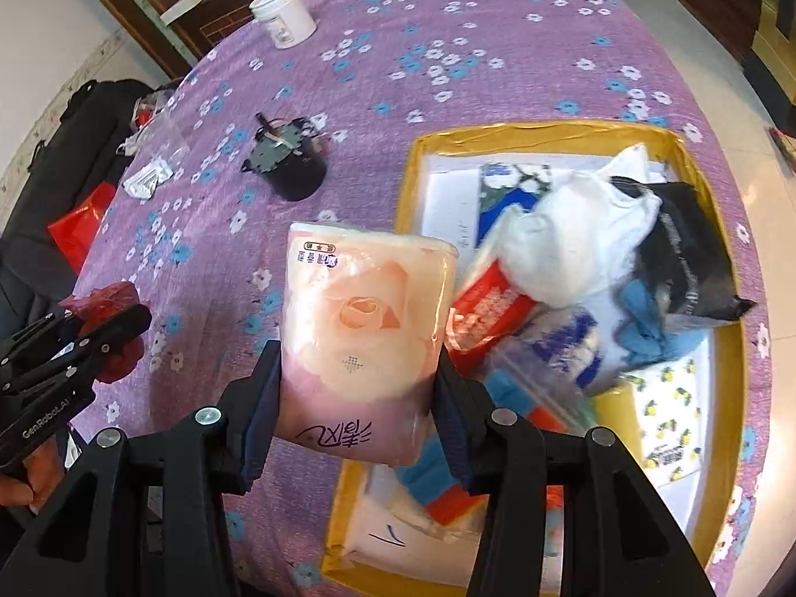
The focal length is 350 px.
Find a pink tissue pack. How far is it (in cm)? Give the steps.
Position in the image: (368, 299)
Endpoints: (281, 334), (437, 354)
Span in pixels = √((437 − 281)² + (354 − 334)²) = 157 px
True span ≈ 4.8 cm
Distance from the camera = focal length × true span ÷ span in pixels = 350 × 4.8 ÷ 157 = 10.7 cm
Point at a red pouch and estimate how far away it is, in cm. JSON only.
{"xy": [488, 310], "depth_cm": 18.7}
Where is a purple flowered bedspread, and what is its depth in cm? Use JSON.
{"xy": [406, 56], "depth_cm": 39.7}
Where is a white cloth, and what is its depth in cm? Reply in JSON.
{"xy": [567, 251], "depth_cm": 15.5}
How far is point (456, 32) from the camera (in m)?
0.387
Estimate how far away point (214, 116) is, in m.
0.528
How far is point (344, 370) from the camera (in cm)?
10.1
